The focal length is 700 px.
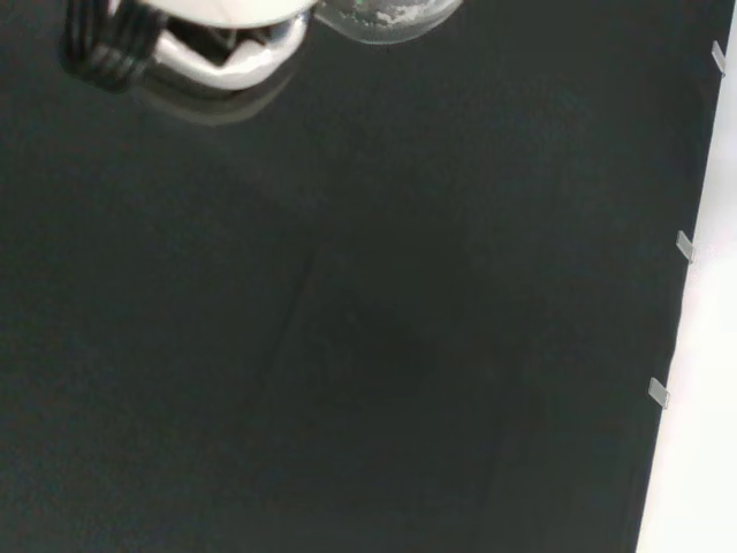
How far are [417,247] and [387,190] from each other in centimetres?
4.5

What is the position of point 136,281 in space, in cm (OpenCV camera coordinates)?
(-10.6, 0.2, 32.0)

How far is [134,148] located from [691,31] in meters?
0.707

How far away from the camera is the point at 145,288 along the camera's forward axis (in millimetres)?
323

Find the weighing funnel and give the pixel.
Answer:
(387, 15)

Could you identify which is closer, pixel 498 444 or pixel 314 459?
pixel 314 459

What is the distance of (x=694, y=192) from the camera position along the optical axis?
2.647 ft

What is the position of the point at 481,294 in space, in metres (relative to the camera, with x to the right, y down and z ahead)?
(0.080, 0.012, 0.513)

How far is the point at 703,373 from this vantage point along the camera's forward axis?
29.04 inches

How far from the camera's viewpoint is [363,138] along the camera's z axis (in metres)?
0.424

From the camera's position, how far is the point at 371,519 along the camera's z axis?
16.89 inches

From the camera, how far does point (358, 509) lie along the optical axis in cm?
42.2

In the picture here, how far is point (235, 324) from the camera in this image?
0.358m

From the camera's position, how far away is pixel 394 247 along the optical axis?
445 mm

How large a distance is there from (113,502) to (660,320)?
0.598 meters

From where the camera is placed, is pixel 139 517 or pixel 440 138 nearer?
pixel 139 517

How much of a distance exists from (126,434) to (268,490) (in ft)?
0.296
